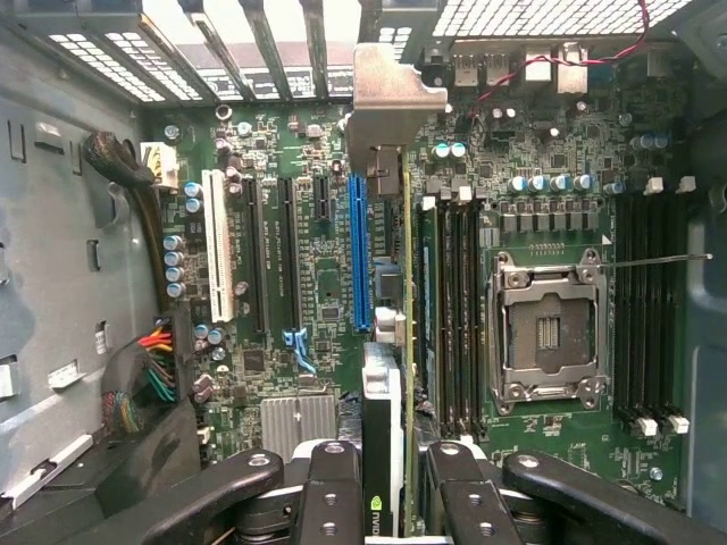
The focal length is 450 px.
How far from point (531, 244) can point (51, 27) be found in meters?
0.251

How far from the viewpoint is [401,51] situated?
0.189 metres

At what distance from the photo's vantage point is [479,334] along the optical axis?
272 millimetres

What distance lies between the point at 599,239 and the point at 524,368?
92 mm

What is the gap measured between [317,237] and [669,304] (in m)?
0.222

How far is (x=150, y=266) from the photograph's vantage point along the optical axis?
0.260m

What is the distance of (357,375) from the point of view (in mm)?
274

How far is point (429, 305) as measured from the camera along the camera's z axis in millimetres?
254

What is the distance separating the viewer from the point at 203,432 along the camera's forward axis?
267mm

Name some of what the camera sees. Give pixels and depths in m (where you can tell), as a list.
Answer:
- gpu (394, 375)
- empty processor socket (545, 329): 0.276 m
- motherboard (308, 284): 0.268 m

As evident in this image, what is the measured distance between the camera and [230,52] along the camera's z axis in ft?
0.615

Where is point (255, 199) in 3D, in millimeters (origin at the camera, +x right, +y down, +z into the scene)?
(-62, -45, 259)

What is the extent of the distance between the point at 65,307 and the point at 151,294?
78mm

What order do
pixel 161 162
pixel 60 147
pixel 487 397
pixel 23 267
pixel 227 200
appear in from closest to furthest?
pixel 23 267 → pixel 60 147 → pixel 161 162 → pixel 227 200 → pixel 487 397

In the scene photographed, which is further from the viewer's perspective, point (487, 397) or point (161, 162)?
point (487, 397)

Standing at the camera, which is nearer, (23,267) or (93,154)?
(23,267)

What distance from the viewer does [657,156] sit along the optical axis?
0.270 metres

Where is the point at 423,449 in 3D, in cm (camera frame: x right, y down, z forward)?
(1.6, 4.5, 11.6)
